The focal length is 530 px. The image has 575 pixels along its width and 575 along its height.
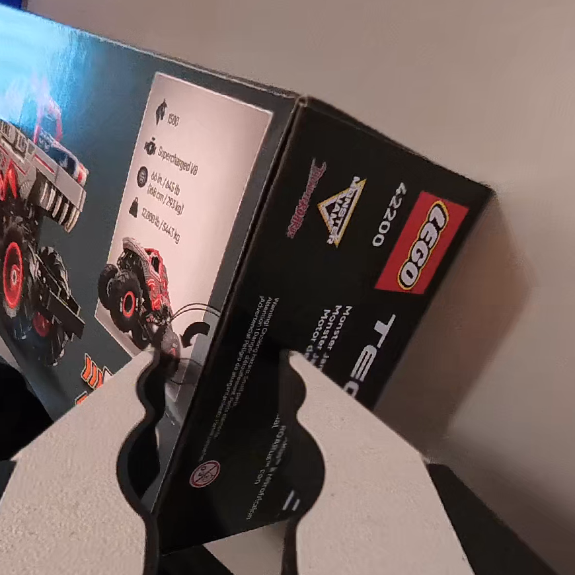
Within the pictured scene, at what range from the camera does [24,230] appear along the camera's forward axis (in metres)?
0.23

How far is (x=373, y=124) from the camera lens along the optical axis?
0.22 m

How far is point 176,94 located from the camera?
0.506 ft

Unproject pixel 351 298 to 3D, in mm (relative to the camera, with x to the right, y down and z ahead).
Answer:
(18, 5, 164)

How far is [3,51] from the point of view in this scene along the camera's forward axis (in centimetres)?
25.1

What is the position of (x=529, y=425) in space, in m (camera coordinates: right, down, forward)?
(0.073, 0.044, 0.169)

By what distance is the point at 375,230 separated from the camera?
0.520 ft

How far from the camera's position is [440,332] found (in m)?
0.19

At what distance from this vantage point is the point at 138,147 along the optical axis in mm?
165

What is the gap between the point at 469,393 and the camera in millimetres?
183

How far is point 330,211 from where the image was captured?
0.14 meters
